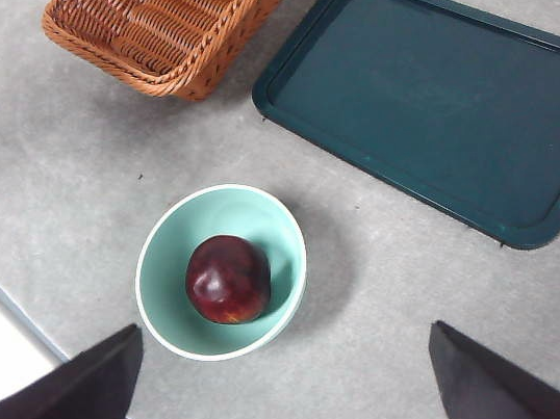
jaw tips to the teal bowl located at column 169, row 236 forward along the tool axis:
21.0 cm
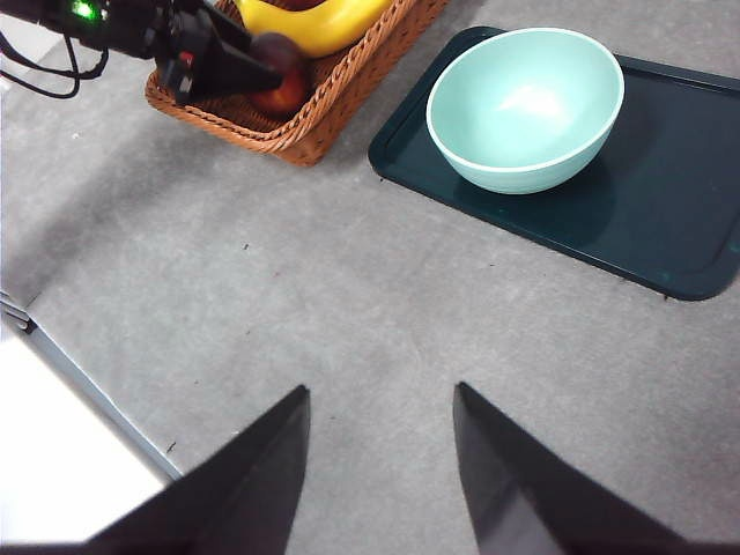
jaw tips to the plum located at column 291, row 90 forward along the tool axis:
34.8 cm
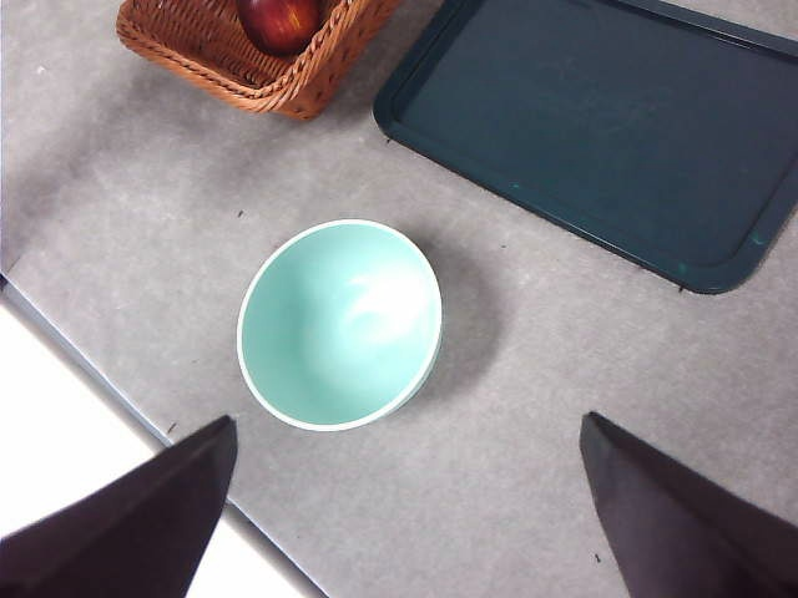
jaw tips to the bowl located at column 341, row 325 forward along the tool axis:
23.0 cm
